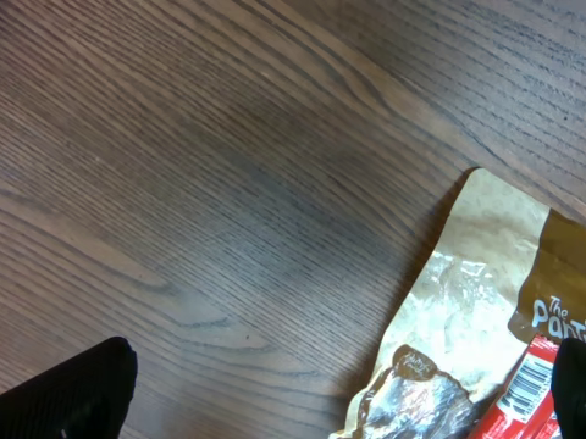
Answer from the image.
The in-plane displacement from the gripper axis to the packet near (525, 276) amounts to 3.5 in right and 1.3 in down.
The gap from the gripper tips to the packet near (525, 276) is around 5.0 in.
